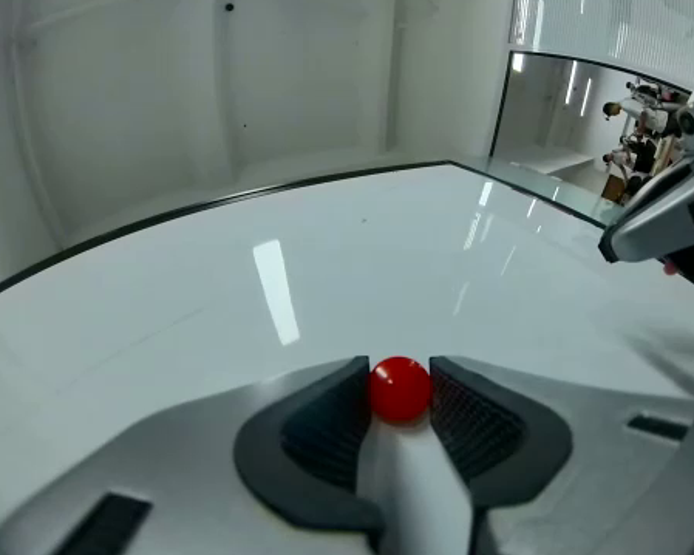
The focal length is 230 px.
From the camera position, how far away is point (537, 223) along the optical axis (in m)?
0.24

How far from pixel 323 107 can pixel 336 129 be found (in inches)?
10.14

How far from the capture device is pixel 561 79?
4.337ft

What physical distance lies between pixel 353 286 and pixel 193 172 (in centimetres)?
197.0

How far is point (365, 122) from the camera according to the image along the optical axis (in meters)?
2.22

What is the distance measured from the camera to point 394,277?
0.572 feet

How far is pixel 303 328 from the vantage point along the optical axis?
14.4 cm

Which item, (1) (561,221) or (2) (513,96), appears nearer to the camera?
(1) (561,221)

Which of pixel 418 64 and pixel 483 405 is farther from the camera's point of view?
pixel 418 64

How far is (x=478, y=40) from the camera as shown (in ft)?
3.79

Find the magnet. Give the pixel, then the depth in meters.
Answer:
(402, 388), 0.102 meters

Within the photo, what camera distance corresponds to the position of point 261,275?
0.592 ft

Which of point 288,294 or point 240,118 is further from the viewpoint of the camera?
point 240,118

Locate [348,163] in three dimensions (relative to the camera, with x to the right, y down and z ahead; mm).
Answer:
(-16, -1073, 2062)

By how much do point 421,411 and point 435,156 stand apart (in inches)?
101.33

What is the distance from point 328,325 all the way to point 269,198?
20.9cm

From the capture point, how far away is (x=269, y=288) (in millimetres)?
170

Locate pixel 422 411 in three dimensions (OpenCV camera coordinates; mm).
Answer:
(33, 66, 102)
